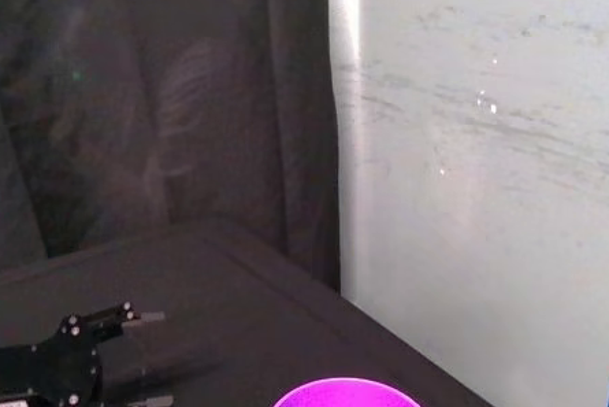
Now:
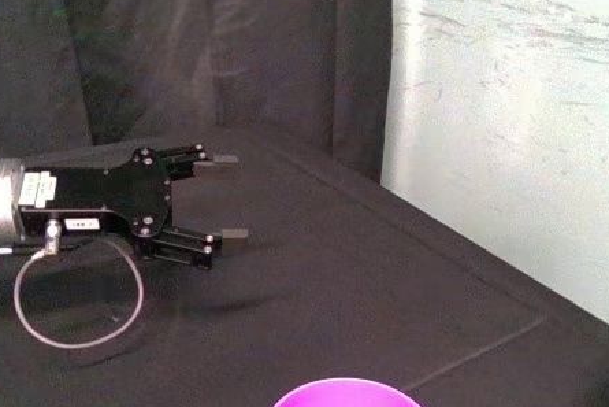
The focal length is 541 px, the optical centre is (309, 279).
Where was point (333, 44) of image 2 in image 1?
[278, 137]
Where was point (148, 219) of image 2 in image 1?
[73, 399]
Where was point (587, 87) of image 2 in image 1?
[519, 173]
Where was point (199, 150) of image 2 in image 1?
[127, 309]
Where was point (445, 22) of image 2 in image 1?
[386, 106]
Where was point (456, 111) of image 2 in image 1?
[404, 189]
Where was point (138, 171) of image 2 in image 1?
[65, 345]
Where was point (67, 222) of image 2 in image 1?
out of view
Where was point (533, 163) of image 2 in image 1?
[478, 241]
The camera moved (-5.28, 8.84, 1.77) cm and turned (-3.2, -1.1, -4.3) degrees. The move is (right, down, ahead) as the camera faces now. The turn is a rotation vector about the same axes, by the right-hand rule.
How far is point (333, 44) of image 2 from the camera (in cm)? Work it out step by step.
Match in image 1: (278, 137)
Lens distortion: small
Without the rotation = (278, 137) rotated by (3.2, 1.1, 4.3) degrees = (300, 103)
Disparity in y = 103 - 44 = 59 px
Pixels from centre = 103 - 279 = -176 px
Depth = (focal length * move down - pixels from centre * move ahead) / disparity = (541 * 8.84 - (-176) * 1.77) / 59 = (4782.44 - (-311.52)) / 59 = 5093.96 / 59 = 86.3 cm
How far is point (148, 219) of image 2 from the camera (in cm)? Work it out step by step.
Match in image 1: (73, 399)
Lens distortion: small
Without the rotation = (73, 399) rotated by (3.2, 1.1, 4.3) degrees = (80, 350)
Disparity in y = 350 - 219 = 131 px
Pixels from centre = 350 - 279 = 71 px
Depth = (focal length * move down - pixels from centre * move ahead) / disparity = (541 * 8.84 - 71 * 1.77) / 131 = (4782.44 - 125.67) / 131 = 4656.77 / 131 = 35.5 cm
